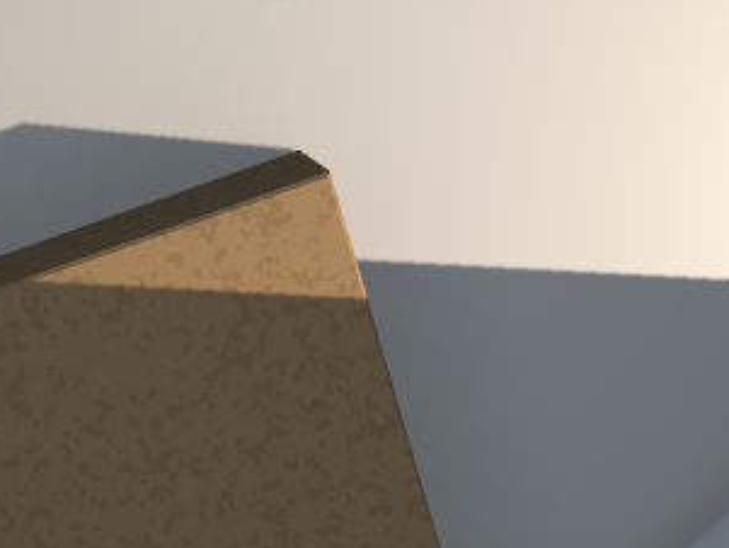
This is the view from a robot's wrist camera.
Operator: depth from camera for the spot at column 102, row 464
Say it as you would aloud.
Robot: twenty-two centimetres
Operator: For this image, is the spot at column 577, row 389 less than 70 centimetres away from the camera?
Robot: yes
Operator: What's the distance from my viewpoint to the spot at column 458, row 515? Say it as you would aloud.
Robot: twenty-eight centimetres
Operator: Which one is more distant from the lens: the spot at column 684, row 360 or the spot at column 134, row 495?
Robot: the spot at column 684, row 360
Operator: What is the distance between the spot at column 684, row 360 and the box located at column 102, row 537, measured point to point? Say it as you would aloud.
Robot: fourteen centimetres
Operator: Estimate the camera's range to the box located at column 102, row 537. Say it as you would aloud.
Robot: twenty-two centimetres
Operator: What distance is there between the spot at column 102, row 464 and the spot at column 458, row 515? Say it as you would aloud.
Robot: ten centimetres
Operator: Along the viewing direction, how far away is the spot at column 662, row 343? Say it as you would aloud.
Robot: twenty-eight centimetres
